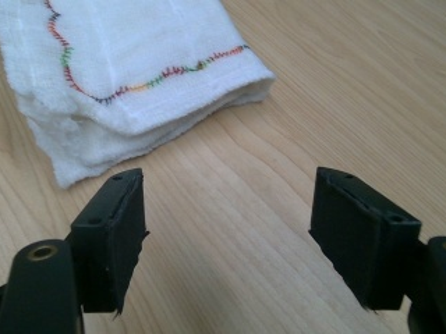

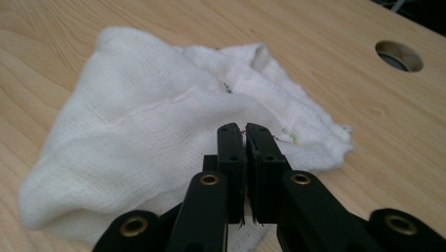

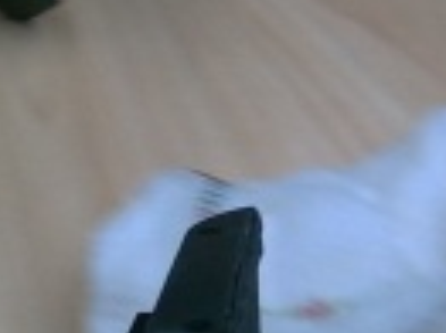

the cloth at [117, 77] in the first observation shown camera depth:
0.161 m
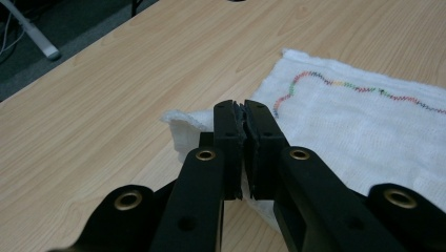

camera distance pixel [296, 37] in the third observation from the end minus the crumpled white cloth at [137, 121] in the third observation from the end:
0.139 m
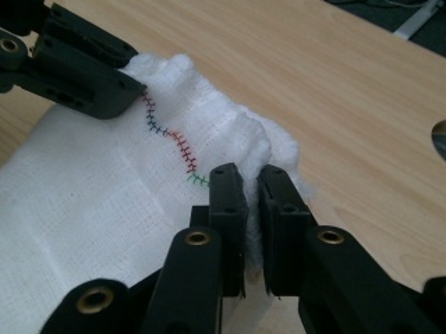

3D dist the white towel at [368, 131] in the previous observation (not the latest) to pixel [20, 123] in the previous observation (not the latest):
0.335 m
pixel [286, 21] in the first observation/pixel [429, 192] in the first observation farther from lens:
pixel [286, 21] in the first observation
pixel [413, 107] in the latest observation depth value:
0.215 m
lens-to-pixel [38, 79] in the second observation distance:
0.167 m
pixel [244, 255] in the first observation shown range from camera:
0.148 m
